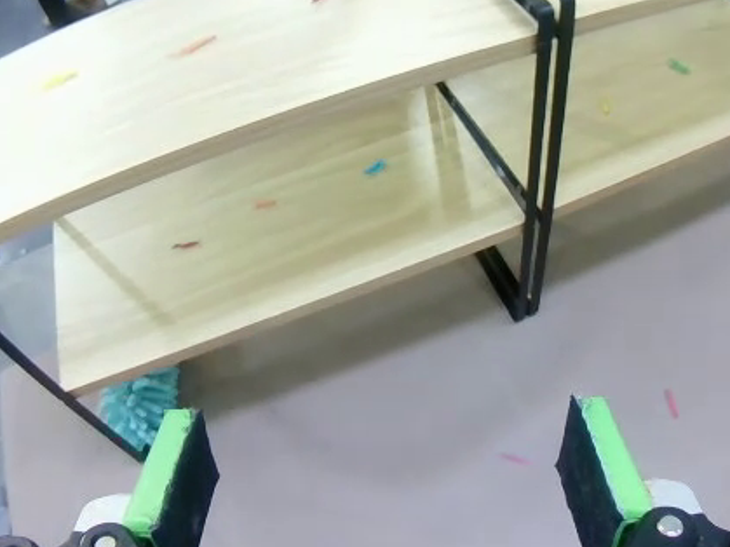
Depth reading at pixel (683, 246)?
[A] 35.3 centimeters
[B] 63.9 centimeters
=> [B] 63.9 centimeters
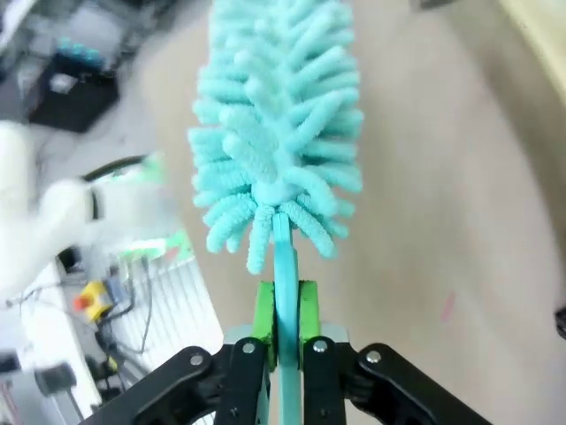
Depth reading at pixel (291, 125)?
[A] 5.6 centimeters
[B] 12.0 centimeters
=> [B] 12.0 centimeters
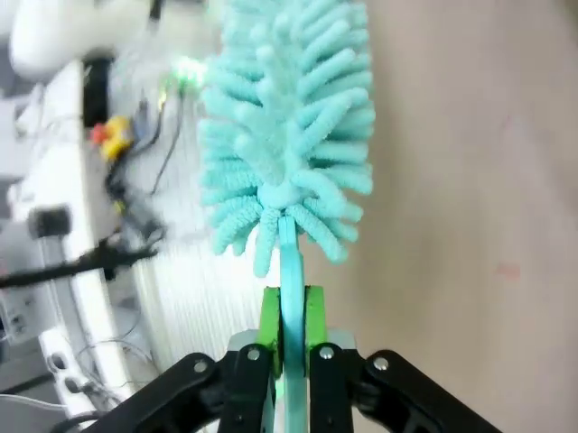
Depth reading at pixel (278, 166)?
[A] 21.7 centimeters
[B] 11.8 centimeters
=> [B] 11.8 centimeters
